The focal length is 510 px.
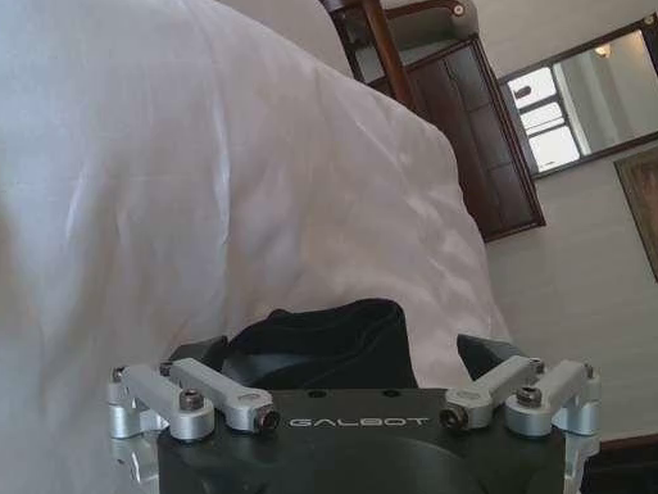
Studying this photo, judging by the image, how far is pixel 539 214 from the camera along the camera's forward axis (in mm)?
2895

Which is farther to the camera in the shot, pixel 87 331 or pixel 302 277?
pixel 302 277

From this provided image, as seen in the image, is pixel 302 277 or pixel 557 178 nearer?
pixel 302 277

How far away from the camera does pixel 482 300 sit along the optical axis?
3.573 ft

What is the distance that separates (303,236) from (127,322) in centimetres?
15.2

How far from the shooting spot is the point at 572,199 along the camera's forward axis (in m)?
3.260

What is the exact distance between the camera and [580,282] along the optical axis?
3.333 m

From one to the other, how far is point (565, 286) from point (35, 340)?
3.622 meters

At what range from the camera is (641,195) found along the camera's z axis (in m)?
3.132

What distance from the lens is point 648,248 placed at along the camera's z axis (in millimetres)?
3172

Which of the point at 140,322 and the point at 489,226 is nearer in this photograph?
the point at 140,322

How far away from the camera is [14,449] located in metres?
0.140

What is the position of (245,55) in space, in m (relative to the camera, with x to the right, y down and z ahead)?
(-0.044, -0.100, 0.260)

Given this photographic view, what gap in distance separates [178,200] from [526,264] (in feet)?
11.486

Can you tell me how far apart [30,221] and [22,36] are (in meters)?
0.054

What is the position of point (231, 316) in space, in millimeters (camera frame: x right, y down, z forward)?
(-47, 33, 245)

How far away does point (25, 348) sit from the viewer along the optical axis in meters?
0.140
